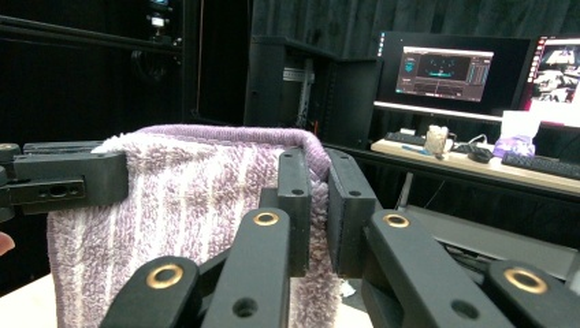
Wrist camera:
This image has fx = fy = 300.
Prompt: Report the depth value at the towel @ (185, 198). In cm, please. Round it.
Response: about 13 cm

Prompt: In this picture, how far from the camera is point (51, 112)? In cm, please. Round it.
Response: about 105 cm

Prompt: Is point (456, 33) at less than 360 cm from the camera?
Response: yes

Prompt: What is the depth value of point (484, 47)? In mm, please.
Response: about 1305 mm

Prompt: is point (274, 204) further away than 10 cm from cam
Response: no

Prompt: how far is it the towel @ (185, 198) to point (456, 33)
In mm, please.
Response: about 2012 mm

